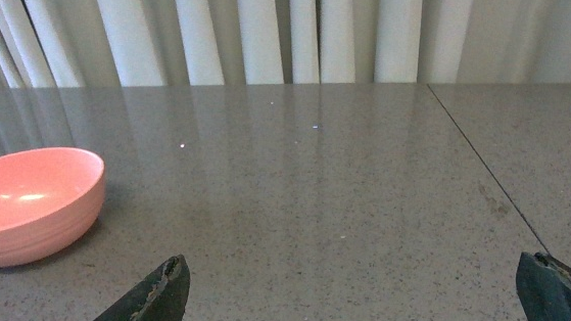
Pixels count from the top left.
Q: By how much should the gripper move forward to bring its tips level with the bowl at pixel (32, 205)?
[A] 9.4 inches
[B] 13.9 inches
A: A
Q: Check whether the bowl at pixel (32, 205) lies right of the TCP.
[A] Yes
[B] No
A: B
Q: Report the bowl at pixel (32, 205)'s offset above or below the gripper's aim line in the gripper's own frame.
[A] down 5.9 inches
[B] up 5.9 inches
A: A
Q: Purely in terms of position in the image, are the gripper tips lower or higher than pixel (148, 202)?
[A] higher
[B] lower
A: B
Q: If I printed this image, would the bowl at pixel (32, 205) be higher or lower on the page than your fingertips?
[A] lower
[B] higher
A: B
